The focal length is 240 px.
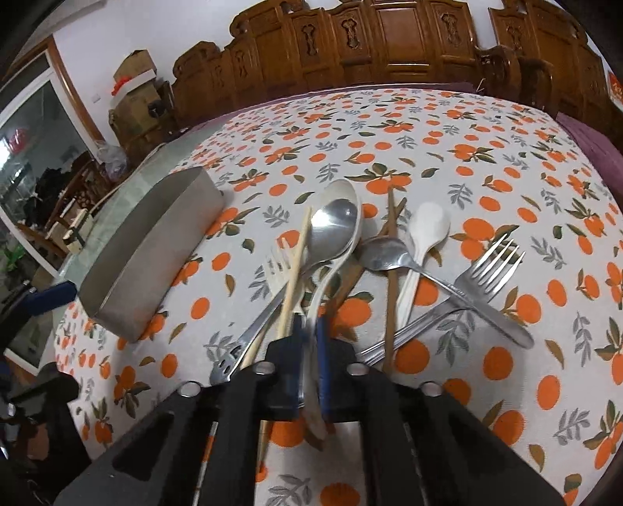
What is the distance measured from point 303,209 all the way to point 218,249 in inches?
3.61

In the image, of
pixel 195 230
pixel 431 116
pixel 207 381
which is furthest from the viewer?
pixel 431 116

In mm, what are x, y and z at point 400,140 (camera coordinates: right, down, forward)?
(112, -153, 257)

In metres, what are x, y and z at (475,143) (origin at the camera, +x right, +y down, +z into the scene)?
(0.204, -0.147, 0.217)

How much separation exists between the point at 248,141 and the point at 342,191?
33.0 centimetres

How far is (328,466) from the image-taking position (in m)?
0.092

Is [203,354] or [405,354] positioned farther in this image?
[203,354]

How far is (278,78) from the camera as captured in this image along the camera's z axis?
3.440ft

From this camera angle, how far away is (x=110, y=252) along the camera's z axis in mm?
234

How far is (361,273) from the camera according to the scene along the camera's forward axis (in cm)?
16.0

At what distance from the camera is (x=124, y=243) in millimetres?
252

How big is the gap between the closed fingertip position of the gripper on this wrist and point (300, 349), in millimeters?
37

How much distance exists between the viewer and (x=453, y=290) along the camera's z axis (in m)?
0.131

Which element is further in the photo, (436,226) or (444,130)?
(444,130)

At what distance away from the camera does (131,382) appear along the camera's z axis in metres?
0.156

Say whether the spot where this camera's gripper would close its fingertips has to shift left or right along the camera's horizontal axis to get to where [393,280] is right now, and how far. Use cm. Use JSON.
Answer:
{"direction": "right", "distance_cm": 5.1}

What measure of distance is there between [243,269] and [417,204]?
0.156 metres

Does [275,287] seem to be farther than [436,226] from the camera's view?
Yes

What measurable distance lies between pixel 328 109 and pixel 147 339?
47.3 cm

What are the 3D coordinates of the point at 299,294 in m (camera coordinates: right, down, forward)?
(-0.007, 0.021, 0.154)

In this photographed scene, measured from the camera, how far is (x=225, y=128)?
1.835 feet

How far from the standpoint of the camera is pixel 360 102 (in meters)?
0.387

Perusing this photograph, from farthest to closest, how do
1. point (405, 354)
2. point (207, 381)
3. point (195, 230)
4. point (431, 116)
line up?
1. point (431, 116)
2. point (195, 230)
3. point (207, 381)
4. point (405, 354)

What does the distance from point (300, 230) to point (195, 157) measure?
0.423 meters

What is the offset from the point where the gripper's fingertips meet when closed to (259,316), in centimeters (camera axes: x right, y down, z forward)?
(-3.6, 0.1, 3.2)

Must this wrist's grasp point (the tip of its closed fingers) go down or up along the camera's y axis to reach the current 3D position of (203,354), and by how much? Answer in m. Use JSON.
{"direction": "down", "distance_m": 0.032}

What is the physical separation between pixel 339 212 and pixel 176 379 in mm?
177
